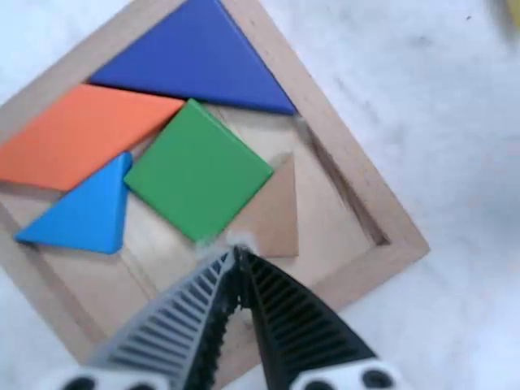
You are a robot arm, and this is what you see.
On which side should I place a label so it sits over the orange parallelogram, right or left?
Left.

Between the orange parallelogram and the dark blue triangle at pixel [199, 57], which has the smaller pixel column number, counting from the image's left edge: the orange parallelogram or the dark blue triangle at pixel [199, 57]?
The orange parallelogram.

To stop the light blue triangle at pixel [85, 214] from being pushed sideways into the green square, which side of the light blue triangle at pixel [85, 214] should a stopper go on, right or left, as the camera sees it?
Right.

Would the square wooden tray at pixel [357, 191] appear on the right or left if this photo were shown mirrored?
Left.

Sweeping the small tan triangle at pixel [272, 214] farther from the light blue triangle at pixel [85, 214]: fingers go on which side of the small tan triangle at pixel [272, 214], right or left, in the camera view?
Left.

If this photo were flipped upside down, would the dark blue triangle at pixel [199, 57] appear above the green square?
No.

